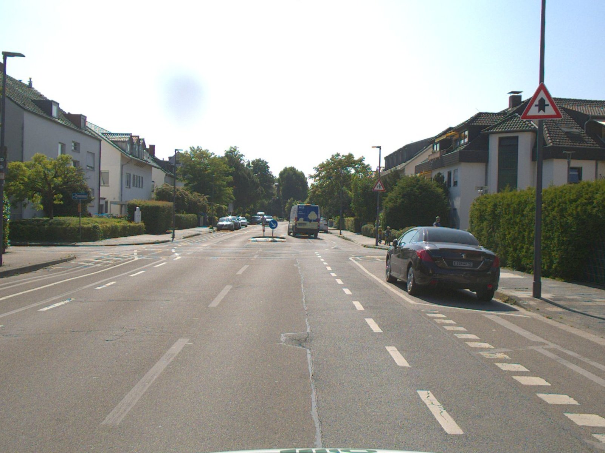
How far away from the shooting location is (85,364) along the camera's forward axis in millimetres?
6095

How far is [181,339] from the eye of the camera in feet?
24.3

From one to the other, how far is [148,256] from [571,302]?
1510cm

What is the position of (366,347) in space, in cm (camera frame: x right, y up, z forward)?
(75, -135, 717)

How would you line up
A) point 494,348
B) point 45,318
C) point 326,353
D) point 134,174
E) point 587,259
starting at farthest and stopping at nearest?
1. point 134,174
2. point 587,259
3. point 45,318
4. point 494,348
5. point 326,353

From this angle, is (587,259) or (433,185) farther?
(433,185)

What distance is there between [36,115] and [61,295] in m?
31.9

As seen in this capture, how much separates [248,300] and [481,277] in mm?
4778

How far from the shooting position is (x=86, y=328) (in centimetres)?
804

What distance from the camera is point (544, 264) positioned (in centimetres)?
1754

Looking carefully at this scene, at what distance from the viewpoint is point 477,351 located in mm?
7182

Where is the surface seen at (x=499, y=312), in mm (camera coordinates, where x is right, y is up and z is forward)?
(3493, -1444, 10861)

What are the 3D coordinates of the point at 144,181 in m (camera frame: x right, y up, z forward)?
(-18.29, 4.96, 70.28)

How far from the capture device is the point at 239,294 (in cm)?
1178

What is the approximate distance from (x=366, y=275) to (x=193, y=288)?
5.70 metres

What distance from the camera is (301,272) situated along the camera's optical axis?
16847 millimetres

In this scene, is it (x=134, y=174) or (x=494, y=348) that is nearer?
(x=494, y=348)

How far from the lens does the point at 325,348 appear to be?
7.10 m

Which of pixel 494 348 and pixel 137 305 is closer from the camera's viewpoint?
pixel 494 348

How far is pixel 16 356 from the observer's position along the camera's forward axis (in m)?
6.34

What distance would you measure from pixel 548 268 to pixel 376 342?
38.6 ft

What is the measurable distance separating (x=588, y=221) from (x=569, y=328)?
679cm

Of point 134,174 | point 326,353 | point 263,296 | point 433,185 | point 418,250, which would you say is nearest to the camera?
point 326,353
